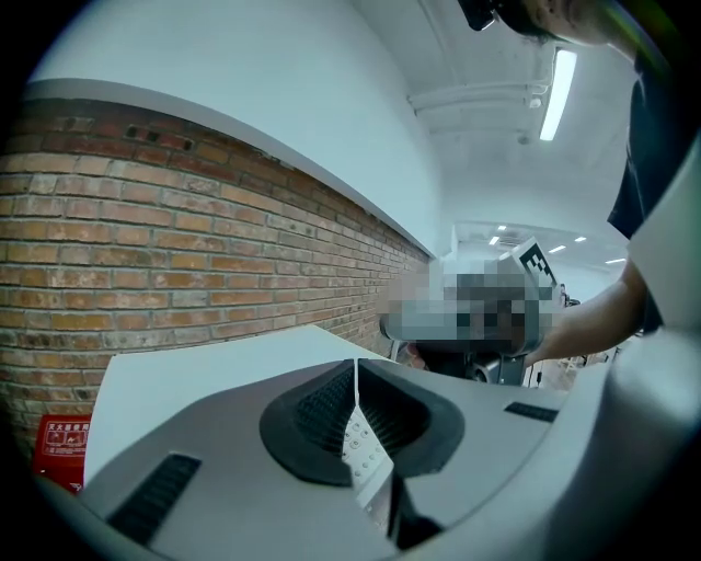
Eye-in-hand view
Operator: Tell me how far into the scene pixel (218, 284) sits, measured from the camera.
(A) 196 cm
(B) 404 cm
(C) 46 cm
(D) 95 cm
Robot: C
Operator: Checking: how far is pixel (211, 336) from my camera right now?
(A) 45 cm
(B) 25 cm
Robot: A
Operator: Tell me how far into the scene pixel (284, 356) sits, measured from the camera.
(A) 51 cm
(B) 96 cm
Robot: A
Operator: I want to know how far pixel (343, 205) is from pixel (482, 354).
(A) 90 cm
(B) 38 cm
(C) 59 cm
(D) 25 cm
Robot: A
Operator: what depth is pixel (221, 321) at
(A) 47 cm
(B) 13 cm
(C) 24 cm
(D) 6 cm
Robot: A
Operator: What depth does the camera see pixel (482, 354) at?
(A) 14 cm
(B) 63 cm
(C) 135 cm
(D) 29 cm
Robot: A
